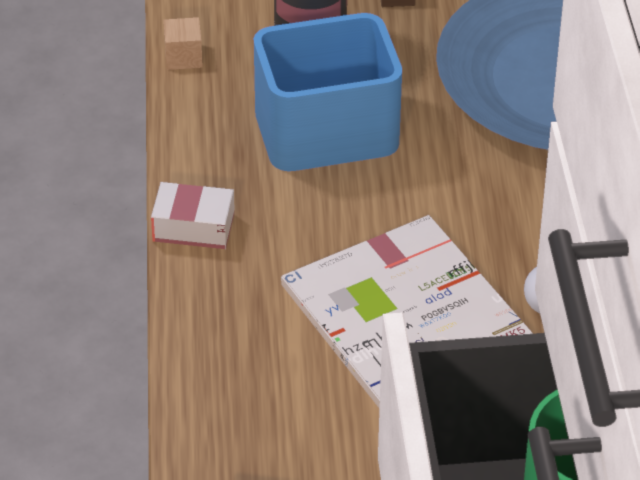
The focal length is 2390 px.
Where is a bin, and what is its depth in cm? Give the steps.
Pixel: (330, 110)
Edge pixels: (318, 20), (339, 163)
Apparent size = √((339 − 318)² + (163 − 20)²) = 145 px
Actual size ≈ 12.6 cm
Distance = focal length × actual size / apparent size = 2390 × 12.6 / 145 = 207.7 cm
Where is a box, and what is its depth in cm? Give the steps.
Pixel: (192, 215)
Edge pixels: (153, 211), (232, 219)
Apparent size = √((232 − 153)² + (219 − 211)²) = 79 px
Actual size ≈ 6.6 cm
Distance = focal length × actual size / apparent size = 2390 × 6.6 / 79 = 199.7 cm
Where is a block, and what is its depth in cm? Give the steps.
Pixel: (182, 43)
Edge pixels: (181, 18), (184, 68)
Apparent size = √((184 − 181)² + (68 − 18)²) = 50 px
Actual size ≈ 4.5 cm
Distance = focal length × actual size / apparent size = 2390 × 4.5 / 50 = 215.1 cm
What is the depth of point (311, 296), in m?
1.950
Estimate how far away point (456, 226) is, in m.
2.023
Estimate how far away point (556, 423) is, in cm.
137.3
